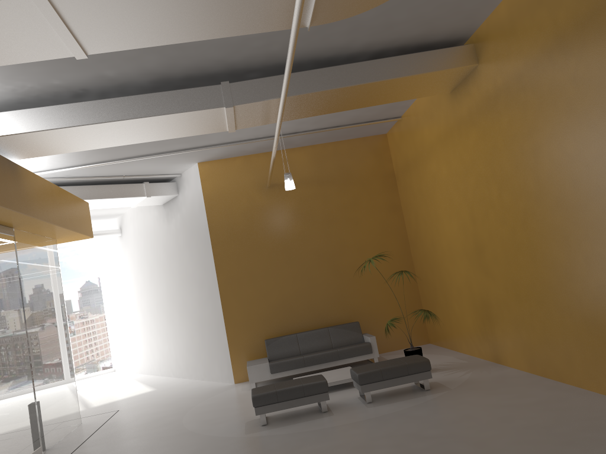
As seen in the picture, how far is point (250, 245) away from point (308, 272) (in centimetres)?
129

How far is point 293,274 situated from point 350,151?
2.87 meters

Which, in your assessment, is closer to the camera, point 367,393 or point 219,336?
point 367,393

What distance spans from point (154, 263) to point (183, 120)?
718 cm

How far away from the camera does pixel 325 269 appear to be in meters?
10.8

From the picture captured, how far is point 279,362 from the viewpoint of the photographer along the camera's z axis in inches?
369

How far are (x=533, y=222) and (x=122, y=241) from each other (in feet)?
38.9

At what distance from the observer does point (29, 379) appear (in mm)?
7467

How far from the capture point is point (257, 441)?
614cm

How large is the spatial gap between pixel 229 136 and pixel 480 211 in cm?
448

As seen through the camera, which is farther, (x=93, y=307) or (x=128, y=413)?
(x=93, y=307)

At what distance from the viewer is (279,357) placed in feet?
32.6

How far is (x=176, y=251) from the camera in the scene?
39.4ft

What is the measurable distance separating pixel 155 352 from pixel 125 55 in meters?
9.66

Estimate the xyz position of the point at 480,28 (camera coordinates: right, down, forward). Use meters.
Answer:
(2.26, -2.53, 6.66)

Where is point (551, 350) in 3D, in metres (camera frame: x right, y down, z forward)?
(2.99, 1.50, 6.33)

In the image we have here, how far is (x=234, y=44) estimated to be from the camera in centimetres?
592

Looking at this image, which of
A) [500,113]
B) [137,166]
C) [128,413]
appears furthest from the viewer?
[137,166]

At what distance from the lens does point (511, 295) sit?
7.06m

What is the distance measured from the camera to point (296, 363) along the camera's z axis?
9.40 m

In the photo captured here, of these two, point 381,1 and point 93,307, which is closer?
point 381,1

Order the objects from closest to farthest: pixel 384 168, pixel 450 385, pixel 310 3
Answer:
pixel 310 3
pixel 450 385
pixel 384 168

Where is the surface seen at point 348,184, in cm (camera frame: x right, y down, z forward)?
(95, -90, 1102)
